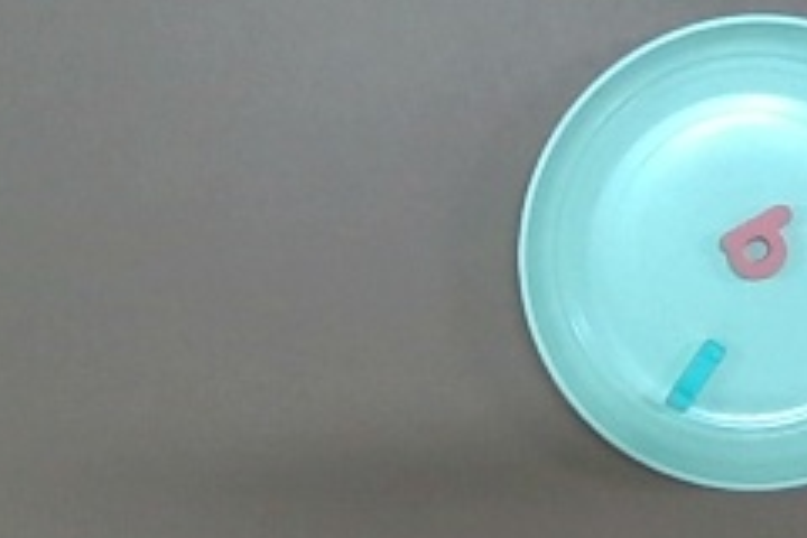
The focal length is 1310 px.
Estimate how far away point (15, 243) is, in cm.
56.7
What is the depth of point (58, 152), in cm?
56.2
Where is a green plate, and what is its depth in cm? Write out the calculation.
Position in the image: (758, 213)
Opposite edges: (756, 15), (756, 489)
Size in pixels = 489 - 15 = 474 px
True size ~ 19.7 cm
Depth = focal length * true size / size in pixels = 1310 * 19.7 / 474 = 54.4 cm
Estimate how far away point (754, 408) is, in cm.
56.7
